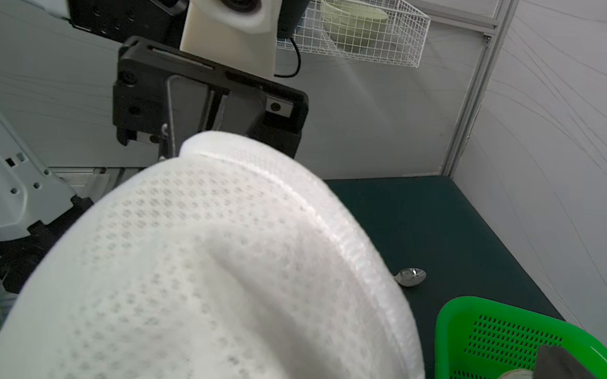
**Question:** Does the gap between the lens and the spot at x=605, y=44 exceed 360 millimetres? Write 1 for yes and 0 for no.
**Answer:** 1

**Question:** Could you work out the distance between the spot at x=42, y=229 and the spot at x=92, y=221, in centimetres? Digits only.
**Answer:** 40.8

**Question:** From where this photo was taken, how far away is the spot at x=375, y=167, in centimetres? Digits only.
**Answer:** 84.2

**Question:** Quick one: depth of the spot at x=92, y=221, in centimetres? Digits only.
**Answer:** 9.5

